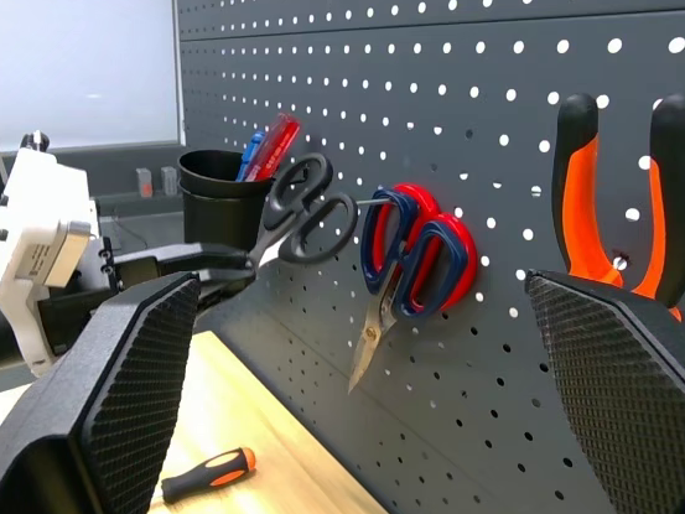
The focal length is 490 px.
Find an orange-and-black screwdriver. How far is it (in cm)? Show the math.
Location: (209, 476)
Endpoints: (162, 494), (254, 457)
Span in pixels = √((254 − 162)² + (494 − 457)²) = 99 px
Real span ≈ 8.5 cm
Distance from the camera = focal length × real span ÷ span in pixels = 490 × 8.5 ÷ 99 = 42.1 cm
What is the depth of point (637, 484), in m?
0.07
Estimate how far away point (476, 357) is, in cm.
30.2
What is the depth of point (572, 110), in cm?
16.4
